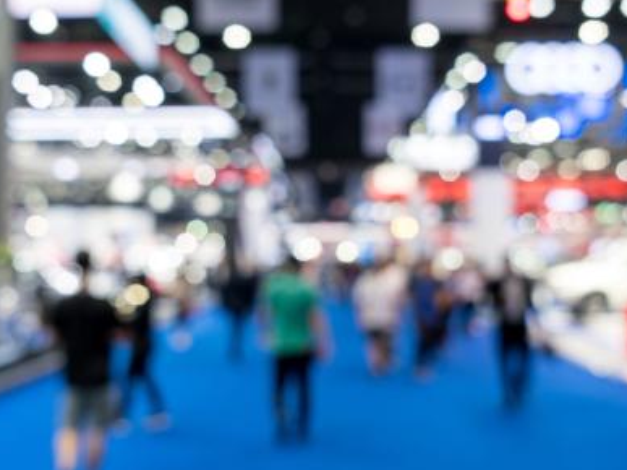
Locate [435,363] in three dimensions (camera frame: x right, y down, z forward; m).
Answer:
(1.79, 1.90, 15.53)

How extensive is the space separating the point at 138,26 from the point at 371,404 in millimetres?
7340

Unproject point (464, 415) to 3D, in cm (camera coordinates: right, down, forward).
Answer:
(148, 177, 1032)

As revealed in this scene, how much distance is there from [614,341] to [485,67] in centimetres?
583

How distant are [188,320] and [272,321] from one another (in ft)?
61.0

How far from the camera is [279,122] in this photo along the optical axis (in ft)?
66.8

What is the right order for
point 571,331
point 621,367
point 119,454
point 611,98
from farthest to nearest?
point 571,331, point 611,98, point 621,367, point 119,454

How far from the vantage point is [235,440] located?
8.85 m

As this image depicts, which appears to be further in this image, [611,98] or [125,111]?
[125,111]

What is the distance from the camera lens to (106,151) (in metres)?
35.9

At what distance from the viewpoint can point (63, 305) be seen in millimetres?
6484

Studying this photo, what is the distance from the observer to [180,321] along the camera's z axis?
23.0 metres

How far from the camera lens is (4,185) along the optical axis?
12.8 m

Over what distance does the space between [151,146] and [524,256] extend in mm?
14497

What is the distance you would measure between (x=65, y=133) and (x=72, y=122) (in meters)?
0.72

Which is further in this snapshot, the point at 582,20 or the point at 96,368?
the point at 582,20

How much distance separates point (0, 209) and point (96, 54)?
39.1 feet

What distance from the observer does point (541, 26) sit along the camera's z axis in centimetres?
2617

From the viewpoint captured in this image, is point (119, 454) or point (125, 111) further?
point (125, 111)

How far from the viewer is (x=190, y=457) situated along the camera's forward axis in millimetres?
8075

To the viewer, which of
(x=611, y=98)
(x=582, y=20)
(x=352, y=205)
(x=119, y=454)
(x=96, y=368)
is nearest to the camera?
(x=96, y=368)

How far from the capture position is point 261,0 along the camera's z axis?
12.2 m

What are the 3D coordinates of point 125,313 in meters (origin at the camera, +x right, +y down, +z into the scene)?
(-1.77, 0.74, 9.94)
